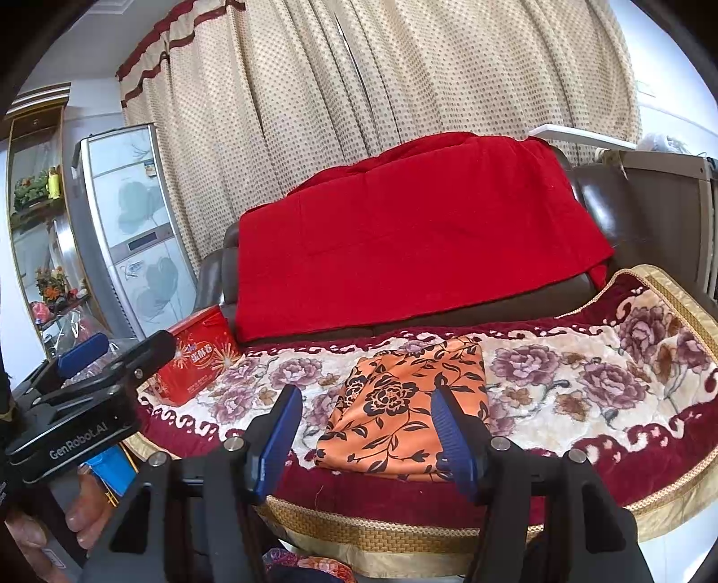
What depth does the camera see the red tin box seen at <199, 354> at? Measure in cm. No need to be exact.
74 centimeters, roughly.
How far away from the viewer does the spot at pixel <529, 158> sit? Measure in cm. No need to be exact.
It's roughly 61 centimeters from the lens.
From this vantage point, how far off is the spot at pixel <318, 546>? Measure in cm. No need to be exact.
The depth is 32 centimeters.
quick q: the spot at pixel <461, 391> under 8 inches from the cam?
Nope.
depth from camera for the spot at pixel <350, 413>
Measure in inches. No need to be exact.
The camera is 16 inches from the spot at pixel <350, 413>.
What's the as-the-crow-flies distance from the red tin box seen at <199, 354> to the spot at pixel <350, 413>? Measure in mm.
Roughly 599 millimeters.
